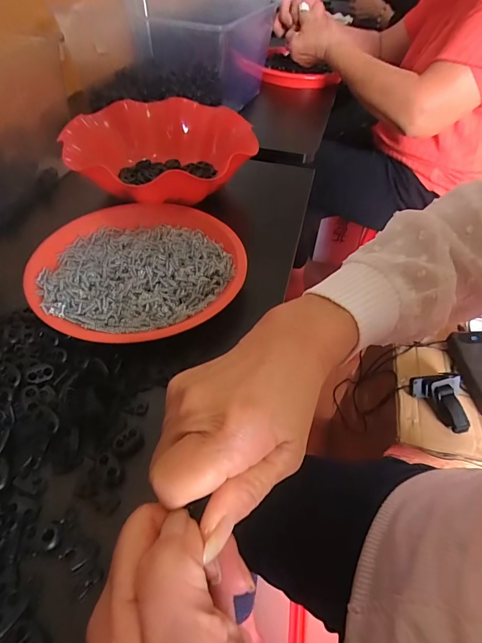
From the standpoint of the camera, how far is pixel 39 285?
315 mm

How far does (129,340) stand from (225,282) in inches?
4.04

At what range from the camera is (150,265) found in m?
0.348

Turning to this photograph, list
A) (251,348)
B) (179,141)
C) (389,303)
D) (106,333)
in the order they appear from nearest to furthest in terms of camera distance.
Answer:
(251,348)
(389,303)
(106,333)
(179,141)

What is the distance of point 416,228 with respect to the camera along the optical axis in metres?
0.262

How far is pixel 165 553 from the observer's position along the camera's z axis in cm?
13.5

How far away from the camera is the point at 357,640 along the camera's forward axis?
0.271 meters

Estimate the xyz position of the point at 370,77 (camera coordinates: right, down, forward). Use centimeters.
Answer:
(23.2, -43.7, 65.4)

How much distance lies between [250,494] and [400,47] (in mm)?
1273

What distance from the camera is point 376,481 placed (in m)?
0.425

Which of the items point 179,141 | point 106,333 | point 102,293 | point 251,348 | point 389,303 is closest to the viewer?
point 251,348

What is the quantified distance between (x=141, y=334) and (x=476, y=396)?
548 millimetres

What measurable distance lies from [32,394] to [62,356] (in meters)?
0.037

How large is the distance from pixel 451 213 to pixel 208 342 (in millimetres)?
211

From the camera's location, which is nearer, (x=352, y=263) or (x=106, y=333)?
(x=352, y=263)

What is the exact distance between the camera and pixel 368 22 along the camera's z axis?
4.547ft

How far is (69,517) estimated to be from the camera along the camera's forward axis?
21.7 cm

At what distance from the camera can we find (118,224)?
0.399 m

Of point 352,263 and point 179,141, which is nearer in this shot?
point 352,263

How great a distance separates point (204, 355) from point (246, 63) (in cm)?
73.6

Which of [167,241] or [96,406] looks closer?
[96,406]

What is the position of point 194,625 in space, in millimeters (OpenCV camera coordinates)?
(-15, 101, 121)

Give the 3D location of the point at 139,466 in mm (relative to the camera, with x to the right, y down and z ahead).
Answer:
(-67, 96, 242)
